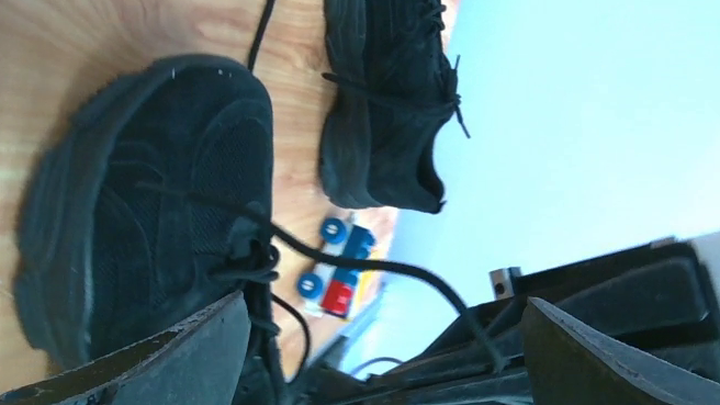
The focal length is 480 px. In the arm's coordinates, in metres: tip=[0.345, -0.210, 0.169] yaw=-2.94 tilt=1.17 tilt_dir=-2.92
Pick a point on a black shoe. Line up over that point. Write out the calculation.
Black shoe: pixel (135, 254)
Spot straight below the gripper: (17, 165)
Gap right in the picture ≈ -0.002 m
Gap up in the picture ≈ -0.030 m
Picture right, in the arm's axes = (cos(yaw), sin(yaw)) = (cos(-2.94), sin(-2.94)) = (-0.980, -0.200)
Picture up, in the arm's axes = (-sin(yaw), cos(yaw)) = (0.200, -0.980)
Move = gap right × picture right + gap up × picture up = -0.002 × (-0.980, -0.200) + (-0.030) × (0.200, -0.980) = (-0.004, 0.030) m
New position = tip + move = (0.345, -0.210) + (-0.004, 0.030) = (0.341, -0.180) m
Distance to move = √((-0.004)² + 0.030²) = 0.030 m
Already lined up (within 0.02 m)? 0.030 ≥ 0.02, so no
